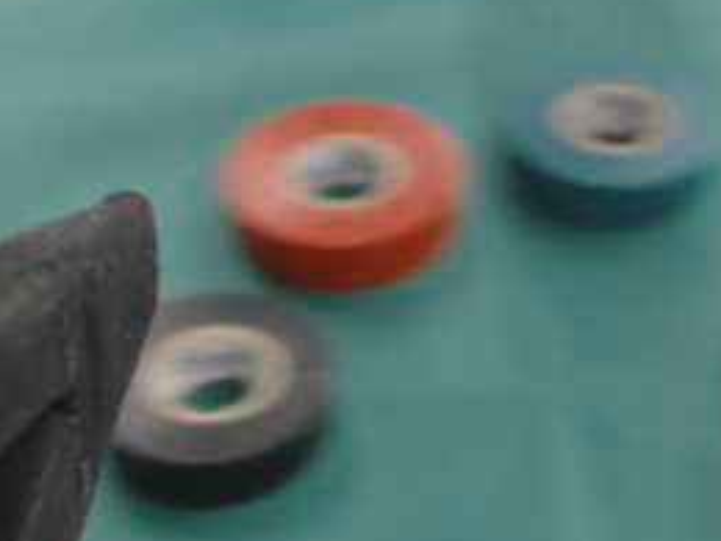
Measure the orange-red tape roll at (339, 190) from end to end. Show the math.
Actual size ≈ 7.5 cm
Endpoints: (223, 195), (461, 195)
Size in pixels = 461 − 223 = 238 px
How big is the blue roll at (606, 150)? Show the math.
Actual size ≈ 6.6 cm
Endpoints: (511, 160), (707, 141)
Size in pixels = √((707 − 511)² + (160 − 141)²) = 197 px
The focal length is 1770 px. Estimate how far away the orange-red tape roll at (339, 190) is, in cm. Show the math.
Depth = focal length × actual size ÷ size in pixels = 1770 × 7.5 ÷ 238 = 55.8 cm
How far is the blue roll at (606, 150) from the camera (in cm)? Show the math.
Depth = focal length × actual size ÷ size in pixels = 1770 × 6.6 ÷ 197 = 59.3 cm
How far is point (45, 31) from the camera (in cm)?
64.9
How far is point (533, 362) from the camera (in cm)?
52.7
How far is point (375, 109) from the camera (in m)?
0.59
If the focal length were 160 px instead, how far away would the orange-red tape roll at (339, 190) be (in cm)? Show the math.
Depth = focal length × actual size ÷ size in pixels = 160 × 7.5 ÷ 238 = 5.0 cm
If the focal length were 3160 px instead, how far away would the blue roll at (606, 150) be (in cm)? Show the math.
Depth = focal length × actual size ÷ size in pixels = 3160 × 6.6 ÷ 197 = 105.9 cm
